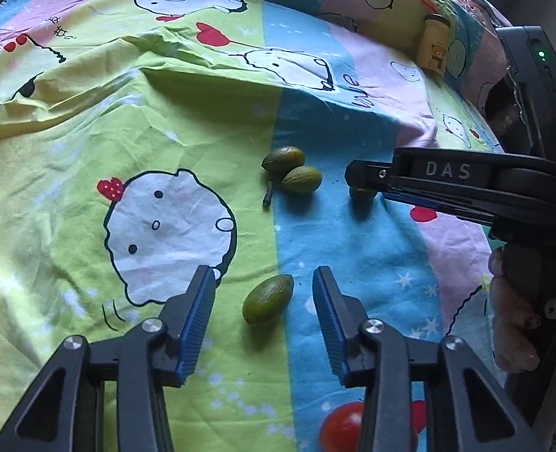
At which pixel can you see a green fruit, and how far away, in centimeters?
(267, 299), 12.5 centimeters

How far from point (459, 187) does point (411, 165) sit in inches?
1.09

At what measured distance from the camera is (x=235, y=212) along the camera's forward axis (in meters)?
0.159

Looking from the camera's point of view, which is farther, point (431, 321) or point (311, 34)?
point (311, 34)

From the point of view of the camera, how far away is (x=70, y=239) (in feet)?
0.299

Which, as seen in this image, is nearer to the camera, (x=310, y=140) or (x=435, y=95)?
(x=310, y=140)

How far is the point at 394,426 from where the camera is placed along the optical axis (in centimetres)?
4.5

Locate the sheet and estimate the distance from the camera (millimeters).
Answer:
(87, 161), 111 millimeters

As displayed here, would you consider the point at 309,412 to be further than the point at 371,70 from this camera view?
No

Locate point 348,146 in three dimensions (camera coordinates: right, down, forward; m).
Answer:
(0.057, -0.064, 0.212)

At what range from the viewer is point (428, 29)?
0.410m

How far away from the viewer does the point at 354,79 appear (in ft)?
0.941

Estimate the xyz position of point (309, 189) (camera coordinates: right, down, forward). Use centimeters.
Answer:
(2.0, -2.3, 17.6)

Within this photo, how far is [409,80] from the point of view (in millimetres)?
364

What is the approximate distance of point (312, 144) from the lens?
19.9cm

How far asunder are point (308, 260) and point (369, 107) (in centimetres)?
15.2

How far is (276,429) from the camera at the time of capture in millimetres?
108

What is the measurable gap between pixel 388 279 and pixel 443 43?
54.9 centimetres

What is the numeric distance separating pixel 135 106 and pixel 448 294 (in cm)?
24.4
